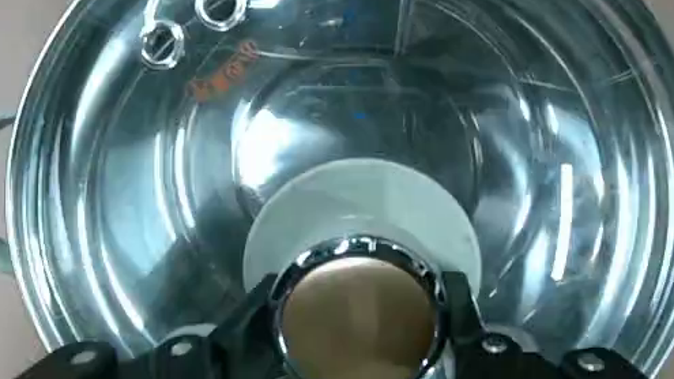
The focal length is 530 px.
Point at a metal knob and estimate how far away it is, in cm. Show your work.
Location: (360, 315)
Endpoints: (281, 326), (435, 326)
Size in pixels = 435 − 281 = 154 px
Physical size ≈ 3.8 cm
Depth = focal length × physical size / size in pixels = 530 × 3.8 / 154 = 13.1 cm
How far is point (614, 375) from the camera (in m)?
0.096
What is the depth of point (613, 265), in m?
0.213
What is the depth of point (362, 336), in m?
0.130
